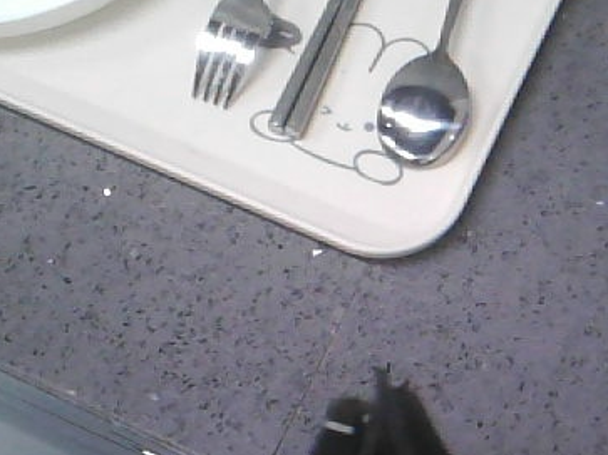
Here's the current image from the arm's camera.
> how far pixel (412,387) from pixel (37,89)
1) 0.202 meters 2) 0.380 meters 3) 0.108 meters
1
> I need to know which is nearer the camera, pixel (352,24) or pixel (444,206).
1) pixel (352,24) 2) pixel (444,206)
2
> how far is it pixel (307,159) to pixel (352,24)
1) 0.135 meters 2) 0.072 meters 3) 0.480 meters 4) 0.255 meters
2
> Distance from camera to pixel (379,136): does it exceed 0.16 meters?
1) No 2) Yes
2
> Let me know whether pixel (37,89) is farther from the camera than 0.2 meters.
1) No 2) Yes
2
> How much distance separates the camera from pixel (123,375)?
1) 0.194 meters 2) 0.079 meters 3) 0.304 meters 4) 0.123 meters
3
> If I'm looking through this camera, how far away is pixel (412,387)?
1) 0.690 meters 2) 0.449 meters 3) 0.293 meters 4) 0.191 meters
3
